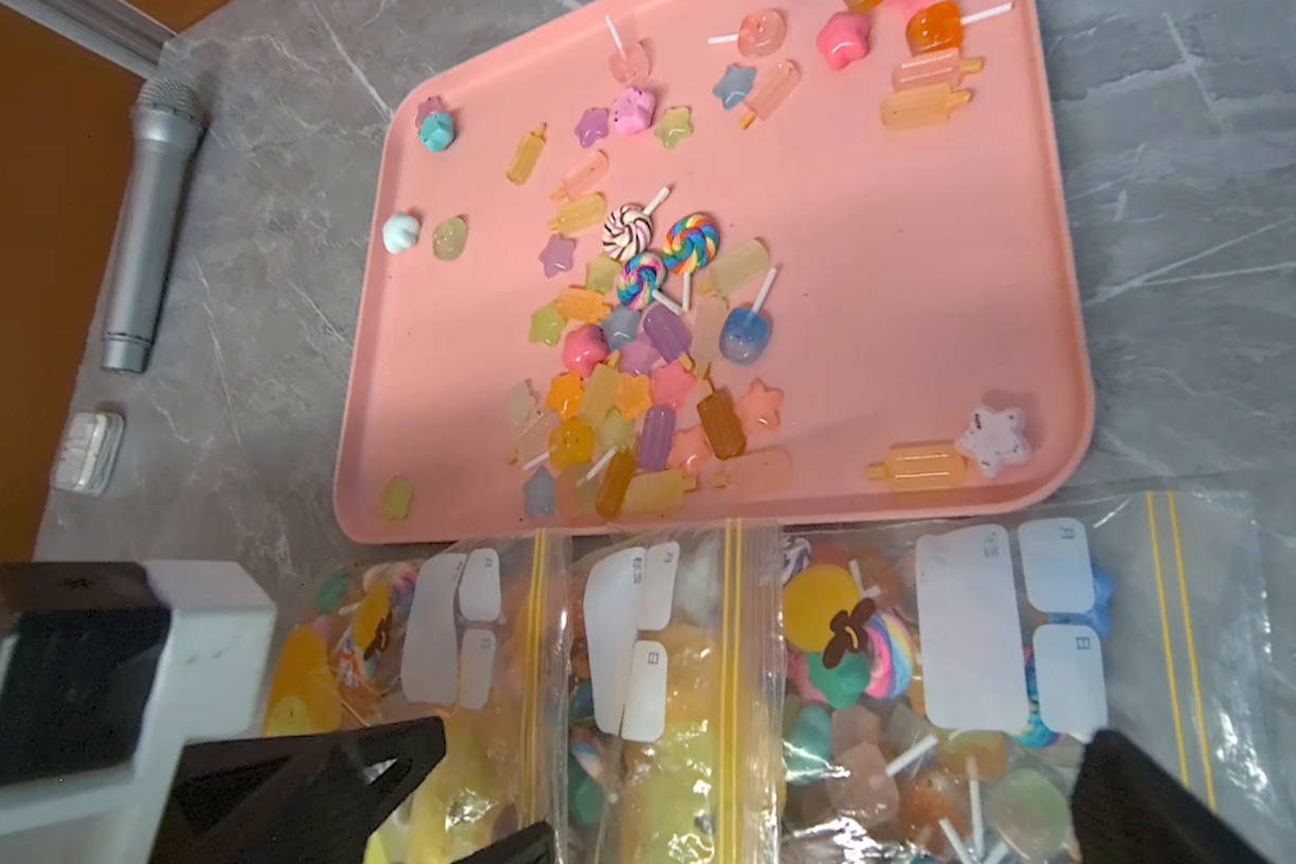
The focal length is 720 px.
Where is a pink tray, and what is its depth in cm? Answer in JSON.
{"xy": [922, 308], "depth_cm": 27.4}
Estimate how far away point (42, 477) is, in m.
0.624
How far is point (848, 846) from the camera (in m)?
0.211
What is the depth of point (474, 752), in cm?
28.5
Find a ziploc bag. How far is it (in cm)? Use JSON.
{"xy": [673, 593], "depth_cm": 23.6}
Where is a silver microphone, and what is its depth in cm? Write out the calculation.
Position in the image: (168, 116)
Edges: (108, 369), (177, 81)
Apparent size = √((177 − 108)² + (369 − 81)²) = 296 px
Physical size ≈ 22.9 cm
Distance = focal length × physical size ÷ apparent size = 720 × 22.9 ÷ 296 = 55.7 cm
